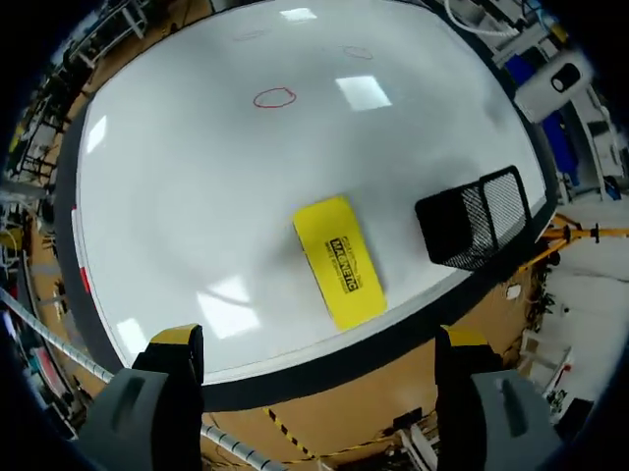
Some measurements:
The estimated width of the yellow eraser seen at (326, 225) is 5 centimeters.
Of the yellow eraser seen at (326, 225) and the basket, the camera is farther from the basket.
